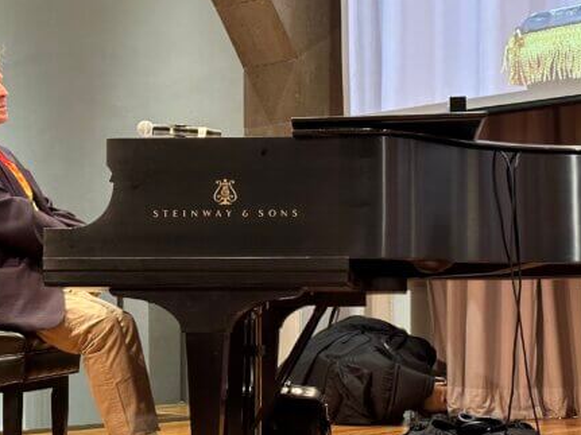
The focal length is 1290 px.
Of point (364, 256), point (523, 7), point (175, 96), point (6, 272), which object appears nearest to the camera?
point (364, 256)

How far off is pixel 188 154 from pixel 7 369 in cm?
84

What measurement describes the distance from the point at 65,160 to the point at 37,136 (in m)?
0.32

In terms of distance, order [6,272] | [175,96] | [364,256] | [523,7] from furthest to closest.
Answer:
[175,96], [523,7], [6,272], [364,256]

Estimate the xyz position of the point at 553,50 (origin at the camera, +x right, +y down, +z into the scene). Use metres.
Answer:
(0.97, -0.61, 4.73)

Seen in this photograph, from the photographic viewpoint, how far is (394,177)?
111 inches

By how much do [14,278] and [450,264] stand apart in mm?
1135

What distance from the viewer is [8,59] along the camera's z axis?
8.31m

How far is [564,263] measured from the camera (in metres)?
3.16

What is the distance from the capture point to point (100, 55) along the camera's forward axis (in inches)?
307

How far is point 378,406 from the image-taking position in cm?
556

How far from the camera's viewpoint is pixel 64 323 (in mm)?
3358

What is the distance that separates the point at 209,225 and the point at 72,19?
17.7 ft

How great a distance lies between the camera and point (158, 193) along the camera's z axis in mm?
2845

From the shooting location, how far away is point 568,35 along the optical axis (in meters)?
4.69

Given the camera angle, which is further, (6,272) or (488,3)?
(488,3)

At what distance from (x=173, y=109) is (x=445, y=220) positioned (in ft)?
15.1

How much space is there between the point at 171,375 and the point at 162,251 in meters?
4.21

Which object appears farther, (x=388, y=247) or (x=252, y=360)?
(x=252, y=360)

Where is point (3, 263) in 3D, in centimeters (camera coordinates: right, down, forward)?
(-76, 12, 341)

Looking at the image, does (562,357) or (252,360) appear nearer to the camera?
(252,360)

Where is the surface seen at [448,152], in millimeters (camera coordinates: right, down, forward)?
(359, -147, 2933)

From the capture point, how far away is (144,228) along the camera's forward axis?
285cm
